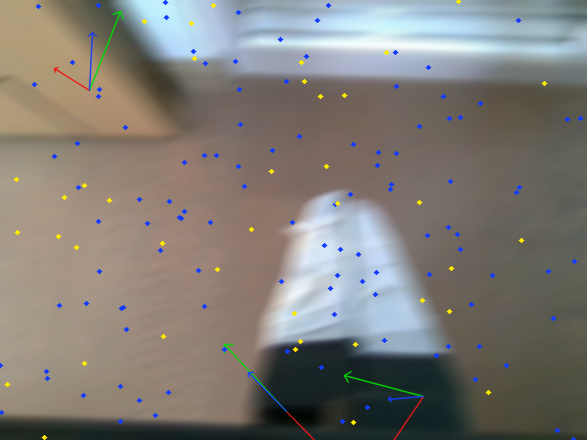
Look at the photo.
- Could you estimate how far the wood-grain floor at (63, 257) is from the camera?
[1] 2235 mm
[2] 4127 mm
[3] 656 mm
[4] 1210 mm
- [3] 656 mm
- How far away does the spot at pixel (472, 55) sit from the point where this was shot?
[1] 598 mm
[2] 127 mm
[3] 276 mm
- [1] 598 mm
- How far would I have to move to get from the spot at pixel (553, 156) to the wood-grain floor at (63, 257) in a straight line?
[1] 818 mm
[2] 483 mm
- [1] 818 mm
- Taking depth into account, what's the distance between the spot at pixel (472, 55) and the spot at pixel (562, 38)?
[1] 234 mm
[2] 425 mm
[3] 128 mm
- [3] 128 mm
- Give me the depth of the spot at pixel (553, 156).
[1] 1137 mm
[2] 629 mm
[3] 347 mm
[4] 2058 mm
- [2] 629 mm
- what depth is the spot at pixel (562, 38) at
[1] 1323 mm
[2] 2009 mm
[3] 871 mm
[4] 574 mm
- [4] 574 mm
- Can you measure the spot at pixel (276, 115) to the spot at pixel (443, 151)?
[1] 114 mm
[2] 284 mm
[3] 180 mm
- [2] 284 mm
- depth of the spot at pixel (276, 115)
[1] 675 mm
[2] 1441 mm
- [1] 675 mm
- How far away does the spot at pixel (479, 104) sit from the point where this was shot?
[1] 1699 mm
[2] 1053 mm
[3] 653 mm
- [3] 653 mm
